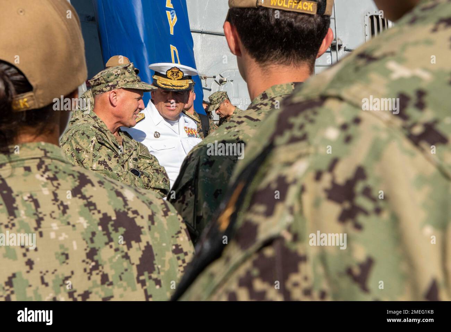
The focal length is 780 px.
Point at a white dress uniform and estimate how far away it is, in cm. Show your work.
Location: (166, 138)
Endpoints: (141, 112), (185, 156)
Size in pixels = sqrt((185 - 141)^2 + (156 - 112)^2) = 62 px
True size: about 27.7 cm
Distance from the camera = focal length * true size / size in pixels = 780 * 27.7 / 62 = 348.5 cm
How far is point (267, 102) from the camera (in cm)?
191.0
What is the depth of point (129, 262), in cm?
172.2
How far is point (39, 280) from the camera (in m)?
1.67
